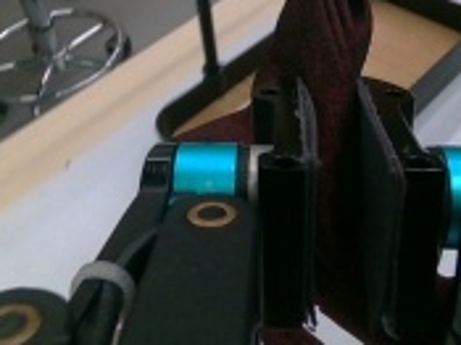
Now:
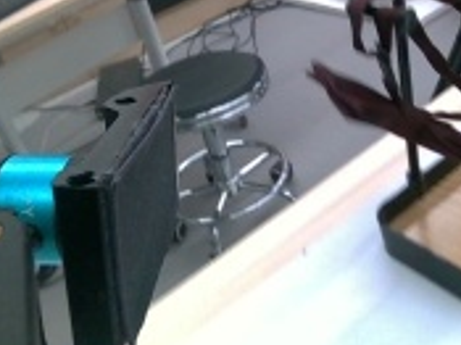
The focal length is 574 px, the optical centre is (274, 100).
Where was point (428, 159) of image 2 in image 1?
[232, 51]
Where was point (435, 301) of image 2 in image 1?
hidden
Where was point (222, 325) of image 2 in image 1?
out of view
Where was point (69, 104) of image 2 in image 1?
out of view
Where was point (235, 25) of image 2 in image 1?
out of view
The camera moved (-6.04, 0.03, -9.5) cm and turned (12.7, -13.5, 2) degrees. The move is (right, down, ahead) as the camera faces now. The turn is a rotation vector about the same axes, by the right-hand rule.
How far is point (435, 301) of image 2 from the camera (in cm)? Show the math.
Match in image 1: hidden, so can't triangulate
Depth by eye: about 36.5 cm
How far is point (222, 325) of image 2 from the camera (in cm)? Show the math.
Match in image 1: out of view, so can't triangulate
Depth by eye: about 38.9 cm
